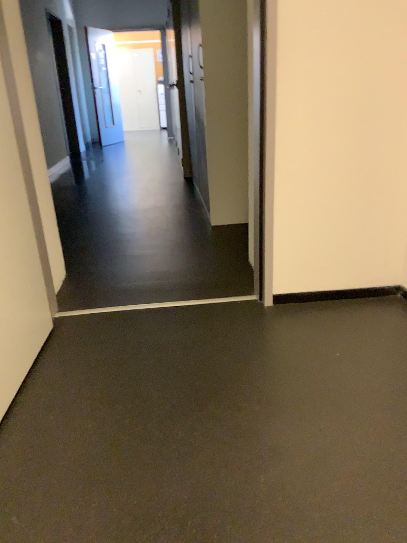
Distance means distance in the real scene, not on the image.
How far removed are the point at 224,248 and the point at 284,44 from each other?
129 cm

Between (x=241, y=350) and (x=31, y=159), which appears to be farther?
(x=31, y=159)

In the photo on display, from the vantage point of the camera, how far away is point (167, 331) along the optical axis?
5.85 feet

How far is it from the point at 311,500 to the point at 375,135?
1.32 m

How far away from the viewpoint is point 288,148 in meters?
1.73

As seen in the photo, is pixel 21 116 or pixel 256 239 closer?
pixel 21 116

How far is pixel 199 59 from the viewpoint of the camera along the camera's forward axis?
2.79m

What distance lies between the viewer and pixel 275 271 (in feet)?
6.27

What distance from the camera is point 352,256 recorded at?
6.31 feet

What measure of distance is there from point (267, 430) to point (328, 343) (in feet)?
1.70

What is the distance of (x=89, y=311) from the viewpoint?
1925 millimetres

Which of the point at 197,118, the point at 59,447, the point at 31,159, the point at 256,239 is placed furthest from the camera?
the point at 197,118

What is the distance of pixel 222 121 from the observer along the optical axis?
294 centimetres

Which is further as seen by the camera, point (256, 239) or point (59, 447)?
point (256, 239)

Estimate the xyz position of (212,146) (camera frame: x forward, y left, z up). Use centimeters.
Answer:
(297, -6, 79)

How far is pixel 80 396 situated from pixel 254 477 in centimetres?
61

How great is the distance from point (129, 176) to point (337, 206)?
3.49m

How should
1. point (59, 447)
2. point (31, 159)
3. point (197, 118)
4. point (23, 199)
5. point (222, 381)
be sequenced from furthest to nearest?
1. point (197, 118)
2. point (31, 159)
3. point (23, 199)
4. point (222, 381)
5. point (59, 447)

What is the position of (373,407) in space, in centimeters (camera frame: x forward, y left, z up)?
(130, -49, -41)

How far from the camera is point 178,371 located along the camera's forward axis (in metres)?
1.52

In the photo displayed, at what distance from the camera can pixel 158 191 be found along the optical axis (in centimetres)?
418

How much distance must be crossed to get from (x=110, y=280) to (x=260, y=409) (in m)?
1.22

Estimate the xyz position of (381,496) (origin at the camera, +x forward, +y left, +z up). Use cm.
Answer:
(102, -41, -53)
